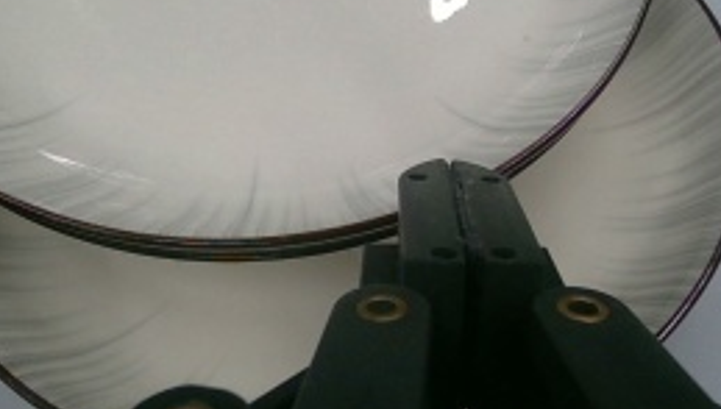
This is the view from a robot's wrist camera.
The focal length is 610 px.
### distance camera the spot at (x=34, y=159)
13.6 cm

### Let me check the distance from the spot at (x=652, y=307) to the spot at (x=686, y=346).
4.0 cm

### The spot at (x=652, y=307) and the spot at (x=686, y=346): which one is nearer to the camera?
the spot at (x=652, y=307)

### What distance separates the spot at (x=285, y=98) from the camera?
16.3 cm

